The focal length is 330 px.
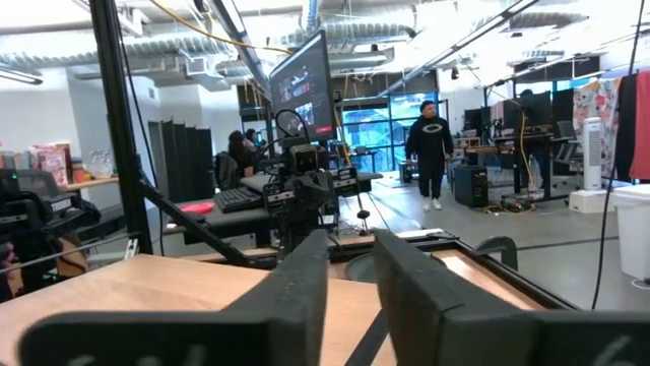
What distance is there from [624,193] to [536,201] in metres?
2.458

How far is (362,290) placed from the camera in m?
0.293

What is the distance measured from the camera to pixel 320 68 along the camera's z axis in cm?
112.4

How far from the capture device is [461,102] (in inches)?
228.89

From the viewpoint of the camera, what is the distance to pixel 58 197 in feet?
2.841

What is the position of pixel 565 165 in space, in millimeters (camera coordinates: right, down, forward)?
(3634, -295, 4890)

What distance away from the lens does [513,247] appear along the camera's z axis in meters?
0.705

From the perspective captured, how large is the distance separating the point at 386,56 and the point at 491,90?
1.907m

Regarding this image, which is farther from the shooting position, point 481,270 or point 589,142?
point 589,142

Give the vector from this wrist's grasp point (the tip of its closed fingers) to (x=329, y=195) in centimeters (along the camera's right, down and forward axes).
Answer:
(0.2, 0.1, 48.1)

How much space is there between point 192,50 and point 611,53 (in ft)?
22.235

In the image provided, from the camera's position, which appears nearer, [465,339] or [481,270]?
[465,339]

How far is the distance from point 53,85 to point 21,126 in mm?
647

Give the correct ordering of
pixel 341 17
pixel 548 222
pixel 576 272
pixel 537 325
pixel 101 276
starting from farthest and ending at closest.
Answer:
pixel 341 17, pixel 548 222, pixel 576 272, pixel 101 276, pixel 537 325

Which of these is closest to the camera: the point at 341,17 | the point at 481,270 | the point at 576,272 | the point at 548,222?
the point at 481,270

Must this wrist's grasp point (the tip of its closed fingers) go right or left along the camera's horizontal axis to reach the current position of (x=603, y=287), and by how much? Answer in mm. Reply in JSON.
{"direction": "right", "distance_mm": 2018}

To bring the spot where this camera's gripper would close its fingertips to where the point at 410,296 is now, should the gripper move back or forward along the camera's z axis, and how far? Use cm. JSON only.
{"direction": "back", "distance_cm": 3.3}

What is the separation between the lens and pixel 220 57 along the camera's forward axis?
501.9 cm

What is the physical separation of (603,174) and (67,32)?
717.7 centimetres

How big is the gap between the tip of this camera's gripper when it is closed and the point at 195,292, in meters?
0.260

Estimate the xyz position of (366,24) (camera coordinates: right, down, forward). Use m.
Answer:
(0.625, -2.283, 4.695)

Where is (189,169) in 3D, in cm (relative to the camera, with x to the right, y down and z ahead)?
(-181.3, -21.3, 449.3)

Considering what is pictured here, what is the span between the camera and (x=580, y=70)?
5633mm

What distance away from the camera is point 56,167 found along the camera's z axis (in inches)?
101.95

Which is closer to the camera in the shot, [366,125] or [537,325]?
[537,325]

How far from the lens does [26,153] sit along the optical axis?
2502 mm

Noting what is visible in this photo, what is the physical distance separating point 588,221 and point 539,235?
0.839m
